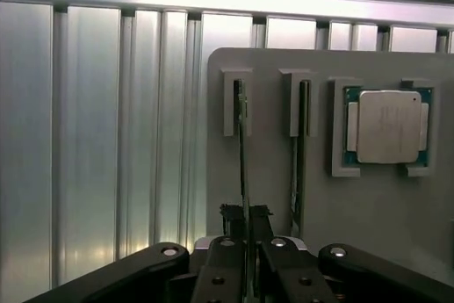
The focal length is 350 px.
the square silver processor grasp width: 3.9 cm.
depth at the square silver processor: 20.0 cm.
the grey holder block at column 232, row 75 depth (from camera): 19.1 cm.
